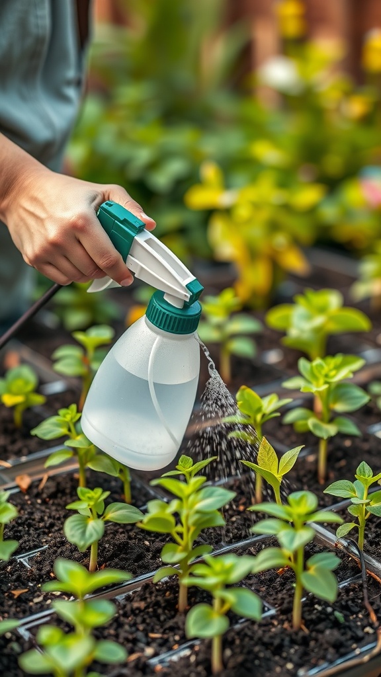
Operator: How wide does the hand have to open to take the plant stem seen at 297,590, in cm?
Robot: 0.5 centimeters.
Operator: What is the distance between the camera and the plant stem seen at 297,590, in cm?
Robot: 90.8 centimeters.
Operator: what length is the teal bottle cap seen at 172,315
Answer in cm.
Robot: 4.0 centimeters.
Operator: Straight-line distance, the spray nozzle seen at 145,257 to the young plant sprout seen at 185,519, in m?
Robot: 0.195 meters.
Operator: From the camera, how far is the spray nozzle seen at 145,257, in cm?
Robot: 94.2 centimeters.
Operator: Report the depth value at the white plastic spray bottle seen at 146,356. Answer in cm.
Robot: 97.0 centimeters.
